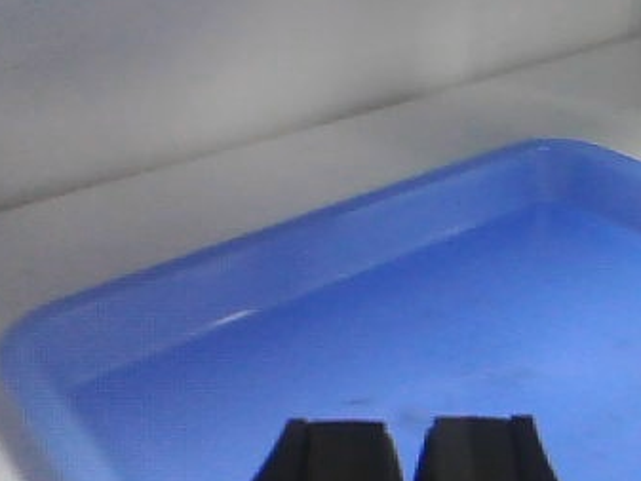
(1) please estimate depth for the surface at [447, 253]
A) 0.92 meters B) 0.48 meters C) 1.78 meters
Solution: B
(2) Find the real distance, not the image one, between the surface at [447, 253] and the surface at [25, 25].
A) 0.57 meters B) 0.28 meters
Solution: B
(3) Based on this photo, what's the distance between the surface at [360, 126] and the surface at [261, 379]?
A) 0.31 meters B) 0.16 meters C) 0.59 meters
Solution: A
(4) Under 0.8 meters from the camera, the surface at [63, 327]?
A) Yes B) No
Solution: A
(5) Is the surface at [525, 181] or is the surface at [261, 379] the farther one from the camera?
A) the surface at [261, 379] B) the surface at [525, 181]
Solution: B
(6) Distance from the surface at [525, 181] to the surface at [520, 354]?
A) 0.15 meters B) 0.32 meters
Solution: A
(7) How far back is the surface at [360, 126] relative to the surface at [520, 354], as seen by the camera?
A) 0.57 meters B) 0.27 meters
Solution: B
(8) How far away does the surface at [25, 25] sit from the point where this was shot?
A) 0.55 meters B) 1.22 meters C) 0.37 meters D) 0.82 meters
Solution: A
